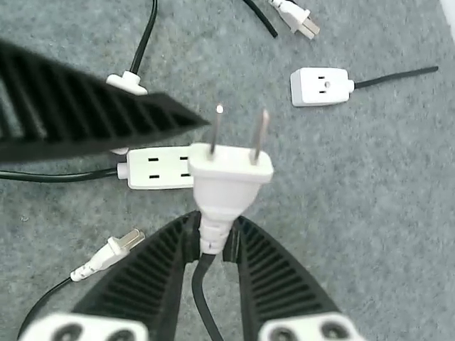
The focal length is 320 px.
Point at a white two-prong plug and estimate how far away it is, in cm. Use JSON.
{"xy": [229, 171], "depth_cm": 8.4}
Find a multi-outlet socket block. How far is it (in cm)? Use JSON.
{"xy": [158, 170], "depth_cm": 22.1}
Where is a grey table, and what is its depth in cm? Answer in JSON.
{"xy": [370, 214], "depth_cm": 31.4}
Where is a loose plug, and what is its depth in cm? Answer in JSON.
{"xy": [110, 253], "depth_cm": 21.8}
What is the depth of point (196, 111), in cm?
25.2
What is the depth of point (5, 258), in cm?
20.8
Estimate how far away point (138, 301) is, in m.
0.08
